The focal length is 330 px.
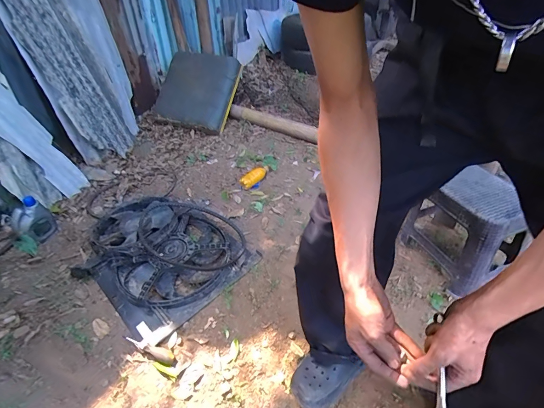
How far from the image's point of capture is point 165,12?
1.906 m

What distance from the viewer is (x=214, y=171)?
1.653 meters

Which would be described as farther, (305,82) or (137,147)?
(305,82)

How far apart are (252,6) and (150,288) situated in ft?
7.497

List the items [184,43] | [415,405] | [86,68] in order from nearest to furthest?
1. [415,405]
2. [86,68]
3. [184,43]

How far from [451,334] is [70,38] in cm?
171.2

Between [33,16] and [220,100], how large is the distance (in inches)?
34.67

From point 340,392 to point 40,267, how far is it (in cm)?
111.3

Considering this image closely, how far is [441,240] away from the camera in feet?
4.040

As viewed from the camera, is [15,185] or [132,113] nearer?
[15,185]

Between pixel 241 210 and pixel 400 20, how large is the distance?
3.368 feet

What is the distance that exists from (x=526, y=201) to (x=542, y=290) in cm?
20.0

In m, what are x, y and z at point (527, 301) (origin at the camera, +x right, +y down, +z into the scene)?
(0.274, 0.105, 0.350)

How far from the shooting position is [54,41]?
135.9cm

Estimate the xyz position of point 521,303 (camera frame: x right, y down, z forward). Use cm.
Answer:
(27.0, 10.8, 35.4)

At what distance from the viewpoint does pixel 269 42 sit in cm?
266.2

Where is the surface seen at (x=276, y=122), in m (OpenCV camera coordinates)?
(0.028, -0.473, 1.897)

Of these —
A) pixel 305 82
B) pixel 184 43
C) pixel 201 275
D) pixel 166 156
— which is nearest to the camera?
pixel 201 275

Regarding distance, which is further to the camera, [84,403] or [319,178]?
[319,178]

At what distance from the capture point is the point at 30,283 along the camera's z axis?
3.778ft

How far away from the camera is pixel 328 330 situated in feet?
2.628

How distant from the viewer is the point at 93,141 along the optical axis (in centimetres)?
167.7

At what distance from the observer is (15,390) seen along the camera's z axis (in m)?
0.855
